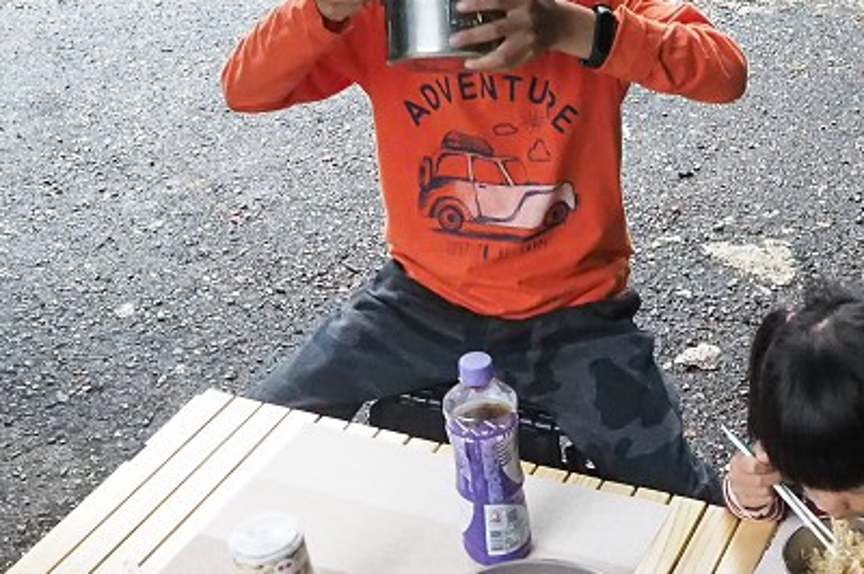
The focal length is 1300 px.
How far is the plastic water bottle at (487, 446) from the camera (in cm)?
158.8
